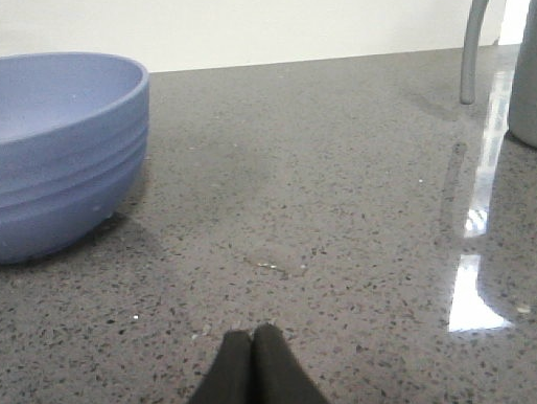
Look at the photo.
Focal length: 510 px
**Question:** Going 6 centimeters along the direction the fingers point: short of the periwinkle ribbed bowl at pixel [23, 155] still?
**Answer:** yes

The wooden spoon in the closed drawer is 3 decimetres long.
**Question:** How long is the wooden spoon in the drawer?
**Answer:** 3 decimetres

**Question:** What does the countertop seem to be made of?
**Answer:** Speckled stone, like granite

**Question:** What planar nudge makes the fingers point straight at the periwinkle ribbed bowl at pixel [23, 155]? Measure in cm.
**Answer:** left by 8.4 centimeters, then up by 2.9 centimeters

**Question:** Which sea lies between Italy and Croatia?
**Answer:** The Adriatic Sea lies between Italy and Croatia.

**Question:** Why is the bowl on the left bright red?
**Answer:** It isn't red; it's periwinkle blue.

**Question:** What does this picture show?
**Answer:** A speckled, shiny countertop with a blue ribbed bowl on the left, part of a grey object with a curved piece at the upper right, and a dark gripper tip at the bottom.

